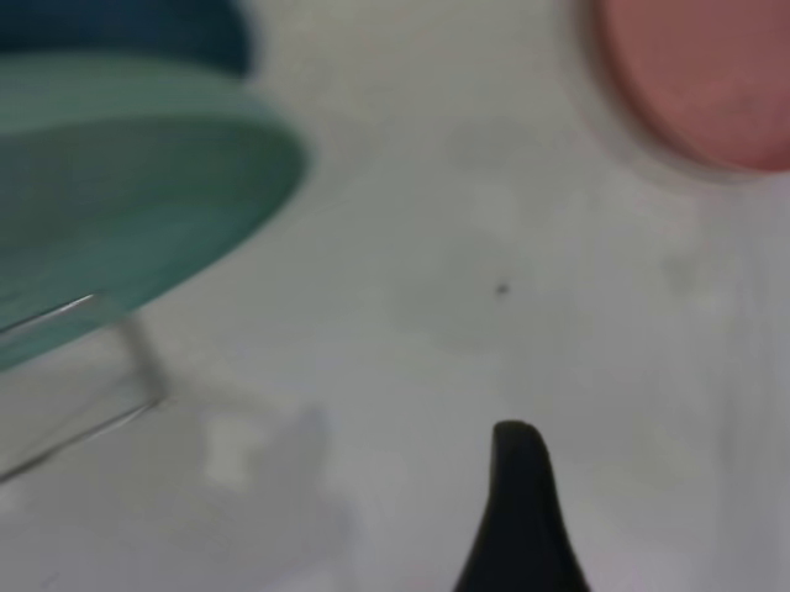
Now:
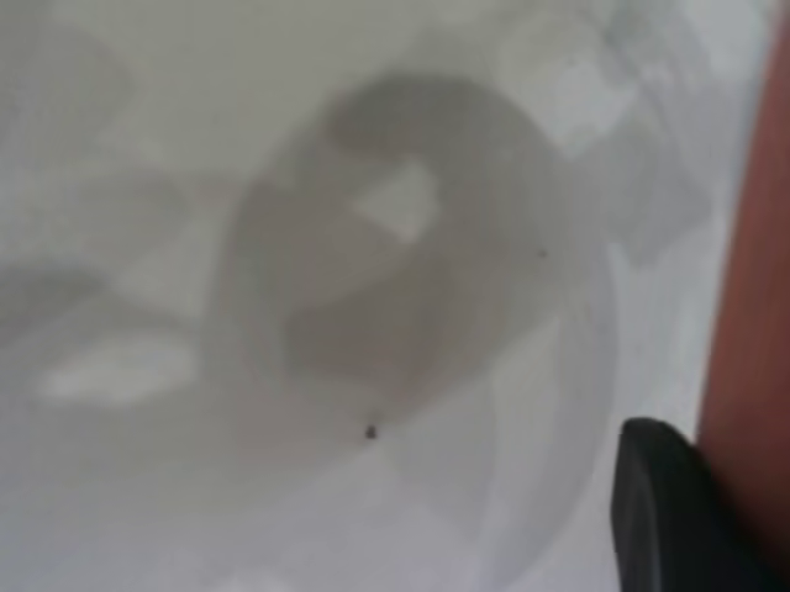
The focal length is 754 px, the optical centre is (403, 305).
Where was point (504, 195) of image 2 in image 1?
[590, 121]
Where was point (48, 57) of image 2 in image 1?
[281, 58]
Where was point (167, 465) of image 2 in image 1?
[375, 314]
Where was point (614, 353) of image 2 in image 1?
[693, 237]
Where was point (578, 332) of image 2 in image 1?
[661, 221]
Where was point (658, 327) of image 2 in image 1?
[730, 216]
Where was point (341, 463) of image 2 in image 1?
[488, 316]
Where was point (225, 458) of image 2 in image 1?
[411, 311]
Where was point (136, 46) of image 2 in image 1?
[330, 45]
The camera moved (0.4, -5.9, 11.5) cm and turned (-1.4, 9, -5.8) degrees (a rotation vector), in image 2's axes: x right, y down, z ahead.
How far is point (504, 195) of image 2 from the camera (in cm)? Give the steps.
Same point in image 1: (590, 121)
Lens distortion: small
With the camera's turn undone = (590, 121) rotated by (1.4, -9, 5.8) degrees = (487, 120)
Parallax in y = 120 - 195 = -75 px
Pixels from centre = 120 - 305 = -185 px
Depth = (focal length · move down - pixels from centre · move ahead) / parallax = (754 · (-5.9) - (-185) · 11.5) / (-75) = (-4448.6 - (-2127.5)) / (-75) = -2321.1 / (-75) = 30.9 cm
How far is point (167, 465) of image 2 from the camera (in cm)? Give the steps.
Same point in image 1: (375, 314)
Lens distortion: small
With the camera's turn undone = (375, 314) rotated by (1.4, -9, 5.8) degrees = (255, 287)
Parallax in y = 287 - 465 = -178 px
Pixels from centre = 287 - 305 = -18 px
Depth = (focal length · move down - pixels from centre · move ahead) / parallax = (754 · (-5.9) - (-18) · 11.5) / (-178) = (-4448.6 - (-207)) / (-178) = -4241.6 / (-178) = 23.8 cm
